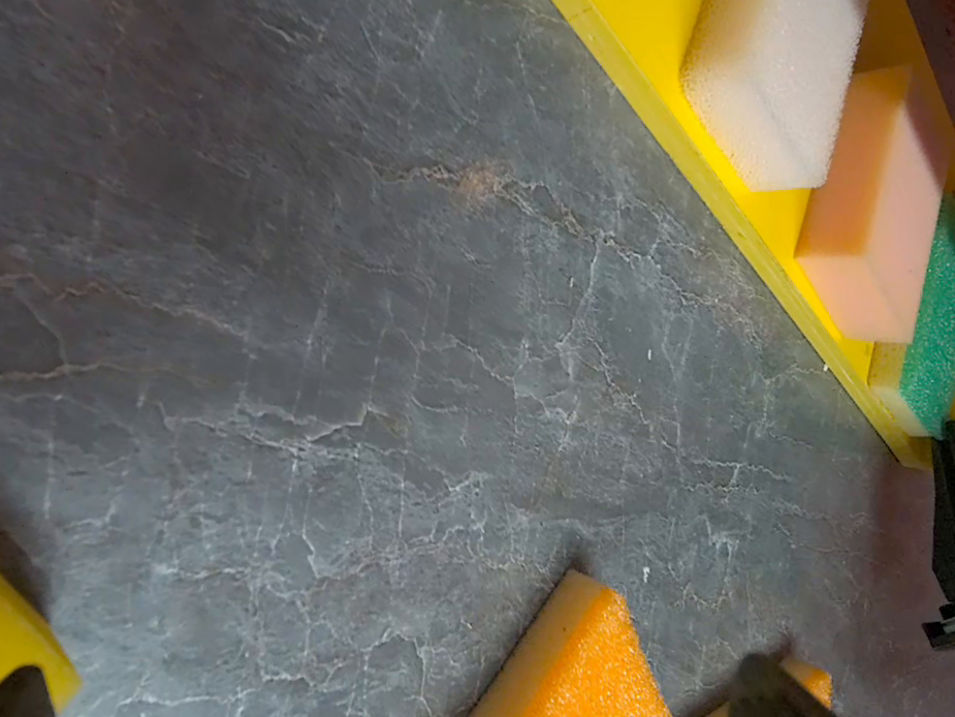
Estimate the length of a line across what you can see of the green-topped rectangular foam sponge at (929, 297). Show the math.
Physical span ≈ 12.7 cm
Edge pixels: (901, 427), (952, 198)
Apparent span = √((952 − 901)² + (427 − 198)²) = 235 px
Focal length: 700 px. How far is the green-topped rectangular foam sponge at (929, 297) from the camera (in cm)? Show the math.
Depth = focal length × physical span / apparent span = 700 × 12.7 / 235 = 37.8 cm
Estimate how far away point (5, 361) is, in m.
0.135
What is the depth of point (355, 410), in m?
0.186
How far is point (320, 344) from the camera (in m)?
0.178
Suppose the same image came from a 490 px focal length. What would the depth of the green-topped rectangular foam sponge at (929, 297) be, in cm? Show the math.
Depth = focal length × physical span / apparent span = 490 × 12.7 / 235 = 26.5 cm
